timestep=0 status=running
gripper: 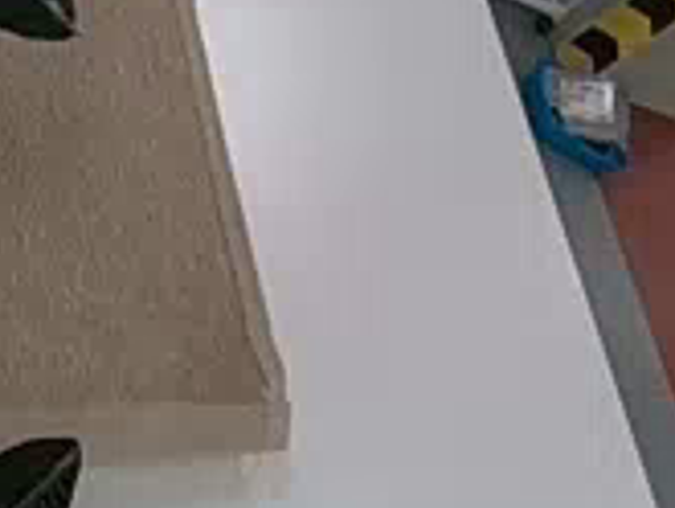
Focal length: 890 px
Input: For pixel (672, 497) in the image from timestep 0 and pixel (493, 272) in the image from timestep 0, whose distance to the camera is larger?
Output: Pixel (672, 497) in the image from timestep 0
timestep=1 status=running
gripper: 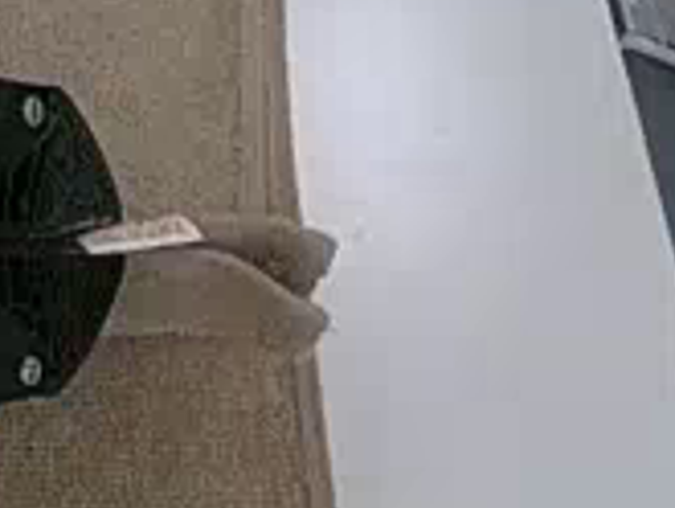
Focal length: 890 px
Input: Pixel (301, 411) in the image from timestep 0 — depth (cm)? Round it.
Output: Roughly 31 cm
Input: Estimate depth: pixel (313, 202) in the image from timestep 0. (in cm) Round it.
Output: Roughly 36 cm
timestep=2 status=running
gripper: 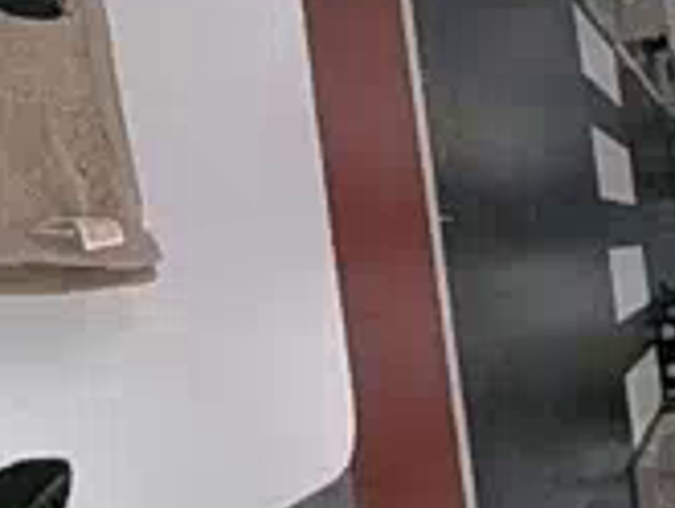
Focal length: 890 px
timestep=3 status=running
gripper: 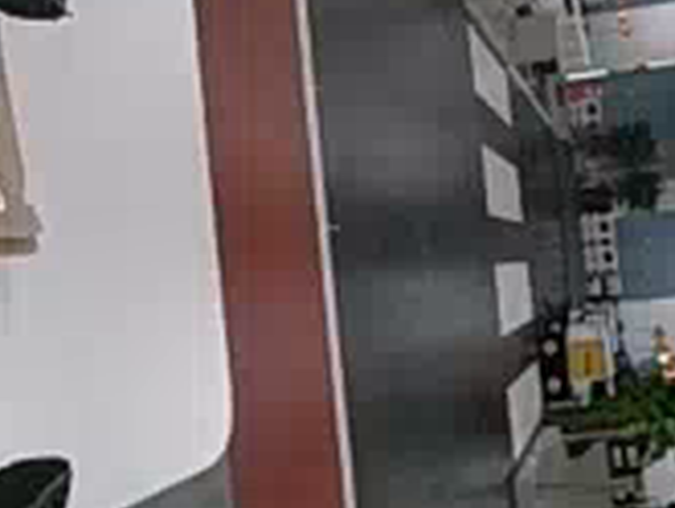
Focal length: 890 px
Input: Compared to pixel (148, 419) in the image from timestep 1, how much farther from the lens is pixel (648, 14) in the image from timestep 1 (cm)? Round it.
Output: Roughly 184 cm
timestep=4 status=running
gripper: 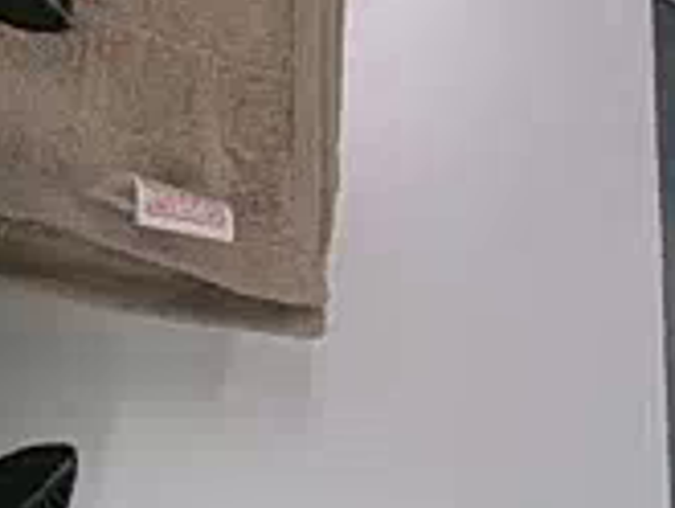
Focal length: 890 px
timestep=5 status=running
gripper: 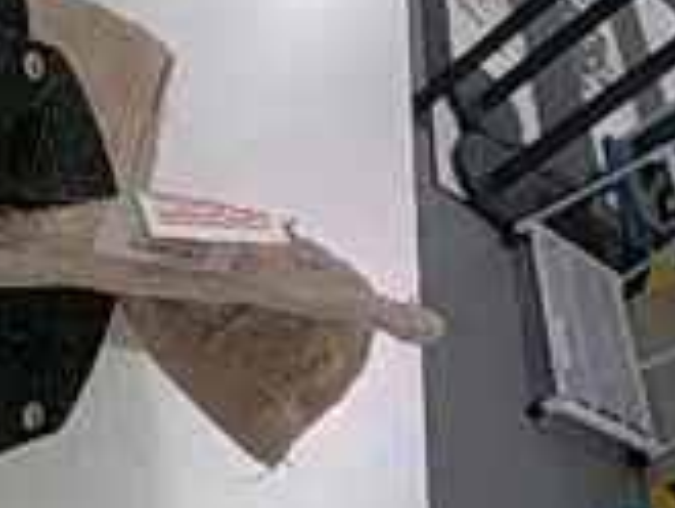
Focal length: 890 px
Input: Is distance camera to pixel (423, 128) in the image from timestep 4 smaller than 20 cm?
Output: Nope
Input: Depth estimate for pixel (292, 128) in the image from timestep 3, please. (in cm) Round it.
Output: Roughly 319 cm
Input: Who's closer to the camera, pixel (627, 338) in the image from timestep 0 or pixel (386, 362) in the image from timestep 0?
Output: Pixel (386, 362) in the image from timestep 0
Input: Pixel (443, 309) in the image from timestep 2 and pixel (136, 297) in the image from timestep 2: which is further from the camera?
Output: Pixel (443, 309) in the image from timestep 2
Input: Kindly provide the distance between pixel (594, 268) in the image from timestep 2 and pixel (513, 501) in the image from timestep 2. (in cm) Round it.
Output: Roughly 264 cm
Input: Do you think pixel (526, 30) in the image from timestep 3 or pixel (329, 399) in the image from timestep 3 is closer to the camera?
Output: Pixel (329, 399) in the image from timestep 3
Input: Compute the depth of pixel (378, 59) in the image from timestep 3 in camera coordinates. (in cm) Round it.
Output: Roughly 436 cm
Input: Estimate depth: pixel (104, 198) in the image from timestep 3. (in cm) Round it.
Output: Roughly 50 cm
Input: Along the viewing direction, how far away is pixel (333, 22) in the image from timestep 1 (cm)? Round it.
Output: Roughly 37 cm
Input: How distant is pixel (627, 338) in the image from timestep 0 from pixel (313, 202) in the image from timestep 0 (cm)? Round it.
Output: Roughly 188 cm
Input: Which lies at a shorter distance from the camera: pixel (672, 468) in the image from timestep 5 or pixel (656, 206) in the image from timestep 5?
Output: Pixel (672, 468) in the image from timestep 5
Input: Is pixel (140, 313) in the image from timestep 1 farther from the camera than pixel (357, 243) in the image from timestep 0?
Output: Nope
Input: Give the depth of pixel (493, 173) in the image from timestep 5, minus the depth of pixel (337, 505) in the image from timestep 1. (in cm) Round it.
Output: 208 cm
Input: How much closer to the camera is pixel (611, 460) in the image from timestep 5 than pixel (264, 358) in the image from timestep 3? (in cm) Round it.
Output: 61 cm
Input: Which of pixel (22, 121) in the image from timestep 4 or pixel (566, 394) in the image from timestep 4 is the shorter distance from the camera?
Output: Pixel (22, 121) in the image from timestep 4
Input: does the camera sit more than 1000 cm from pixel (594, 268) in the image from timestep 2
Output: Nope
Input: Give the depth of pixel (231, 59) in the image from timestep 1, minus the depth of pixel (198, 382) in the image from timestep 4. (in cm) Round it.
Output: 7 cm
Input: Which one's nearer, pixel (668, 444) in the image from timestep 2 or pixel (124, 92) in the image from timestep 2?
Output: Pixel (124, 92) in the image from timestep 2
